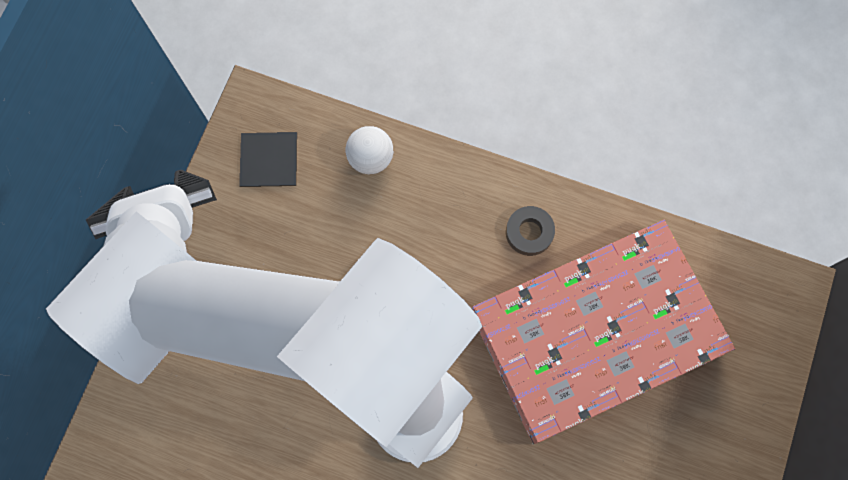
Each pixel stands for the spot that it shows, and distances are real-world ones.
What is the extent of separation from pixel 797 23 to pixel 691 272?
1.331m

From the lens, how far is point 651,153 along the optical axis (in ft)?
6.930

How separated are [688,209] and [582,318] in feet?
3.416

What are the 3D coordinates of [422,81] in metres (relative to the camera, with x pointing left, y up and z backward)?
(0.004, 0.391, -2.166)

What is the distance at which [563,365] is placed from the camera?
1.123 metres

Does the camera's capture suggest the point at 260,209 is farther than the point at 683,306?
Yes

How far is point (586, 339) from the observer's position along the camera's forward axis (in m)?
1.132

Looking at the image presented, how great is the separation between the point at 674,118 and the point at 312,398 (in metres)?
1.326

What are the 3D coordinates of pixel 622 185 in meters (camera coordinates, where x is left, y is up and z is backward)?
(-0.473, 0.130, -2.092)

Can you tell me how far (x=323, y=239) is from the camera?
1229mm

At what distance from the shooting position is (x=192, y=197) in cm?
83.3

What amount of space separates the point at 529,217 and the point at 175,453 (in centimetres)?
57.0

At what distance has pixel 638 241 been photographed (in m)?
1.164

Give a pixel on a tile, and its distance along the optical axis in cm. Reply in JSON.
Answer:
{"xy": [268, 159], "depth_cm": 125.5}

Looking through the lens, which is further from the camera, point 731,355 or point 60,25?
point 731,355

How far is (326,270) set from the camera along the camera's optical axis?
121.8cm

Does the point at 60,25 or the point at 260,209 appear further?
the point at 260,209

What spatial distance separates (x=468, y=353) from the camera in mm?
1186
